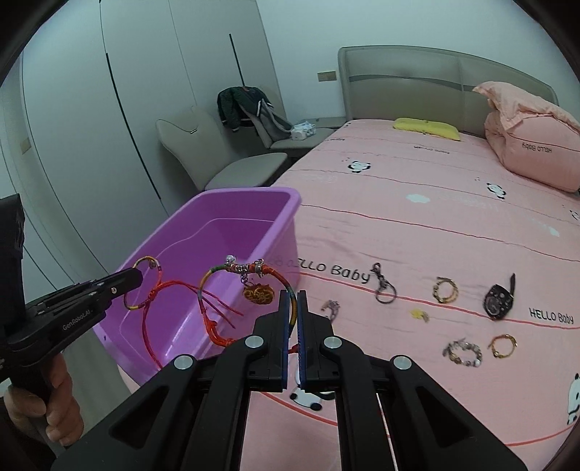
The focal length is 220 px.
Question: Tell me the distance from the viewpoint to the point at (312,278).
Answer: around 45 centimeters

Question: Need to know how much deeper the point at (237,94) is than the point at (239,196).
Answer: around 72 centimeters

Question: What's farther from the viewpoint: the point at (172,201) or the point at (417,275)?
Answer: the point at (172,201)

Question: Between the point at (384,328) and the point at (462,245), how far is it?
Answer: around 31 centimeters

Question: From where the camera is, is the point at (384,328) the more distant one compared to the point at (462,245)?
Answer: no

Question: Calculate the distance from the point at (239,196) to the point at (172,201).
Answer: around 99 centimeters

